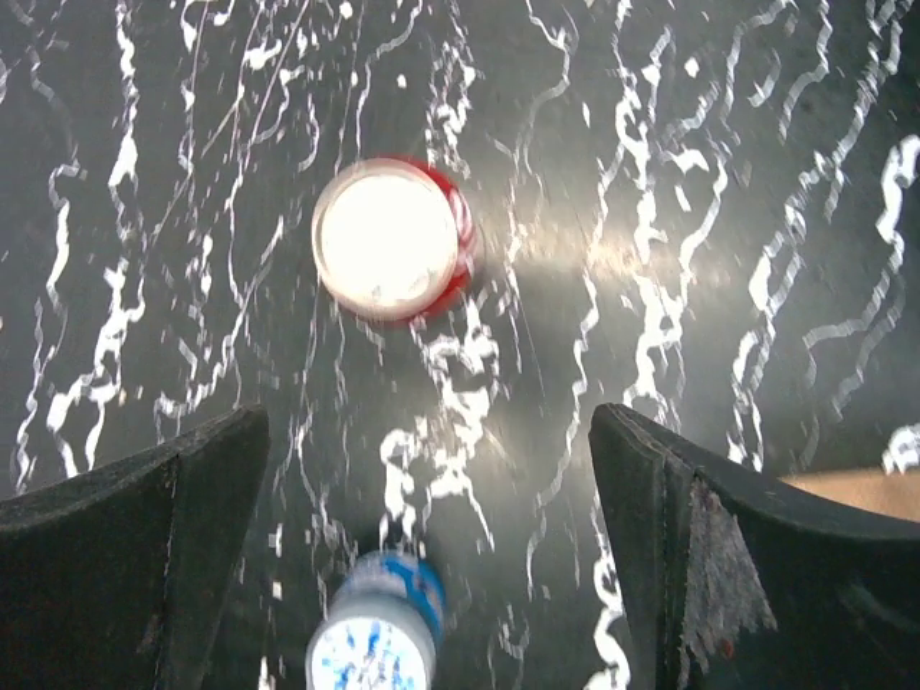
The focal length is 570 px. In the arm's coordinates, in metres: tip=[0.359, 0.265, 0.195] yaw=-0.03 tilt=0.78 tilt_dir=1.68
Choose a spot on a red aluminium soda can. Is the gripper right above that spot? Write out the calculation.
Red aluminium soda can: pixel (397, 247)
Spot straight below the gripper: (479, 347)
Gap right in the image ≈ -0.021 m
Gap up in the image ≈ 0.048 m
Image right, in the arm's axes = (cos(yaw), sin(yaw)) = (cos(-0.03), sin(-0.03)) = (1.000, -0.030)
Image up, in the arm's axes = (-sin(yaw), cos(yaw)) = (0.030, 1.000)
Move = gap right × image right + gap up × image up = -0.021 × (1.000, -0.030) + 0.048 × (0.030, 1.000) = (-0.020, 0.049) m
Target = tip + move = (0.359, 0.265) + (-0.020, 0.049) = (0.339, 0.314) m
Distance to move = √((-0.020)² + 0.049²) = 0.053 m
Lined up (within 0.02 m)? 0.053 ≥ 0.02, so no
